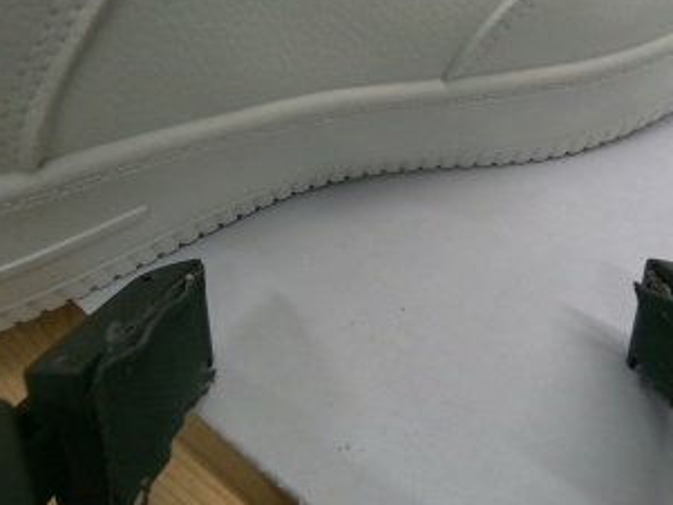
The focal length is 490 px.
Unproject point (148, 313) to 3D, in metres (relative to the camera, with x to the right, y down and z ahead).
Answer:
(-0.027, 0.009, 0.072)

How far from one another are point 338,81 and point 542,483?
89mm

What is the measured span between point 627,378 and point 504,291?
1.21 inches

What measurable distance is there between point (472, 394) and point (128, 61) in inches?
3.56

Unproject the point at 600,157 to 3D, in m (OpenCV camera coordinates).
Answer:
(0.076, -0.027, 0.133)

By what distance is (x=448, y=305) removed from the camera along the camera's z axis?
0.11 metres

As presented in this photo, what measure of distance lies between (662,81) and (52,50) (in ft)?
0.47

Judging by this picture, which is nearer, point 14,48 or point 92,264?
point 14,48

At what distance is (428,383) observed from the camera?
98mm

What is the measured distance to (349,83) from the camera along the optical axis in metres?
0.11

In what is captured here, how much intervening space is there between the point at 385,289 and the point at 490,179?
0.150 ft

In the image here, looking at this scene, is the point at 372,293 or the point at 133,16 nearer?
the point at 133,16

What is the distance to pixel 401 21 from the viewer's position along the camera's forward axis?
0.319 feet

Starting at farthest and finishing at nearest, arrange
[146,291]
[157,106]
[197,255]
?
[197,255], [157,106], [146,291]

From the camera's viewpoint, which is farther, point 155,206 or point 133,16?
point 155,206

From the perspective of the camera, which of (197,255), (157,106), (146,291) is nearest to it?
(146,291)

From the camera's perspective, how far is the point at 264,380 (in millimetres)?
102

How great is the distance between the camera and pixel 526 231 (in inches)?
4.70

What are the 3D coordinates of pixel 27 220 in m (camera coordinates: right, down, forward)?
(-0.063, -0.007, 0.104)

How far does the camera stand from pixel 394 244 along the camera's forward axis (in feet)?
0.40

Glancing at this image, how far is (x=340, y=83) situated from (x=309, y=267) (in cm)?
4.3

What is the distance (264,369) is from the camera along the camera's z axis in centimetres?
10.3

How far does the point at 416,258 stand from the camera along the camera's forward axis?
0.384ft
